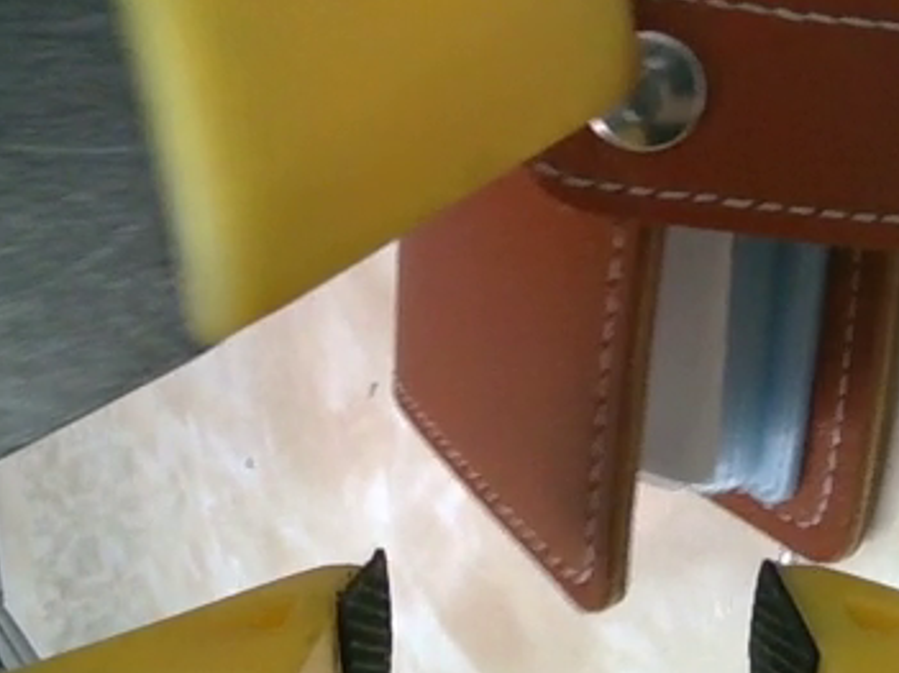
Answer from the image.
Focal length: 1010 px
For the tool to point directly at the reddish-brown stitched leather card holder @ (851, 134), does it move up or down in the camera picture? up
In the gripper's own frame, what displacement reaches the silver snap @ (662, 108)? Right: 0.007 meters, up: 0.046 meters and forward: 0.009 meters.
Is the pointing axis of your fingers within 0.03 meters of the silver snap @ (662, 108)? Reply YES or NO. NO.
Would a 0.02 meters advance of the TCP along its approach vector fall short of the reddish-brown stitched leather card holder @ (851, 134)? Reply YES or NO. NO.
